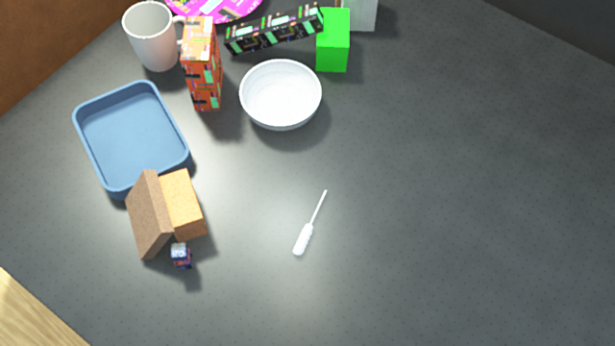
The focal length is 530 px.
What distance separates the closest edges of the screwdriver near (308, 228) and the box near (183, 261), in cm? 18.0 cm
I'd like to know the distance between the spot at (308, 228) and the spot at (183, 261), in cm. 22.8 cm
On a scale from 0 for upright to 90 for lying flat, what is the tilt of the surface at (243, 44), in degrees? 1°
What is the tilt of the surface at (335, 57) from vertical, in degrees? 0°
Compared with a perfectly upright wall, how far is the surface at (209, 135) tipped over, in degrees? 90°
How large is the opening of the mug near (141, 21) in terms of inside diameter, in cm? 9.2 cm
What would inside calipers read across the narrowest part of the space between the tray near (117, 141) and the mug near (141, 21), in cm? 4.6 cm
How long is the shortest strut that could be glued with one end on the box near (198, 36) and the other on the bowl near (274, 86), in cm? 4.6 cm
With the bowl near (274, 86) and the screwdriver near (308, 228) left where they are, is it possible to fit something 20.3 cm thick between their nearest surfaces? No
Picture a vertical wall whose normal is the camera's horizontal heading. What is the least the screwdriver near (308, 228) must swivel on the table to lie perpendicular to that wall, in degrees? 21°
